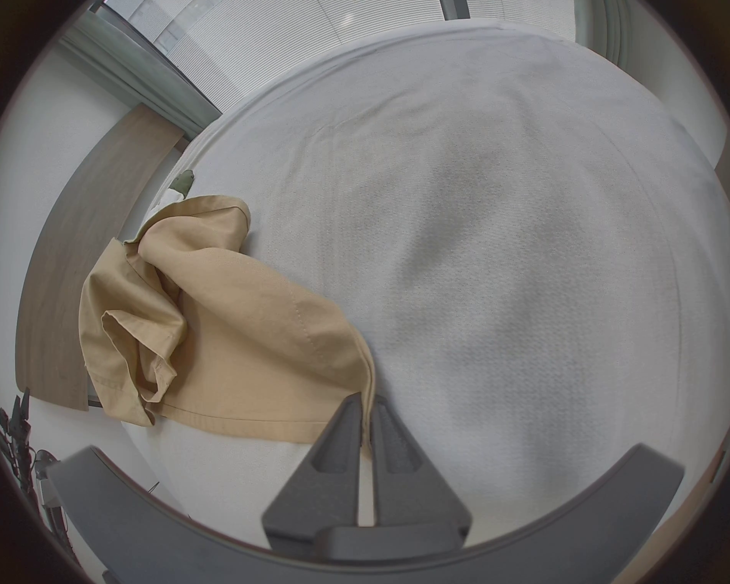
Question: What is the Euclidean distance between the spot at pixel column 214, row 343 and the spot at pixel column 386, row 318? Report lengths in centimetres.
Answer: 13.3 centimetres

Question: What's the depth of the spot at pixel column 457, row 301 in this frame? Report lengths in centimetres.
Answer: 8.4 centimetres

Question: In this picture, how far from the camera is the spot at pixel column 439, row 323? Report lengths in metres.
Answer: 0.085 metres

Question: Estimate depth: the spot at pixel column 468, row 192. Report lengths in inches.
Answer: 3.8 inches

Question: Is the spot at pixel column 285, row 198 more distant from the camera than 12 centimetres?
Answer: Yes

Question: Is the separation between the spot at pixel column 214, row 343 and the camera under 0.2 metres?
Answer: Yes

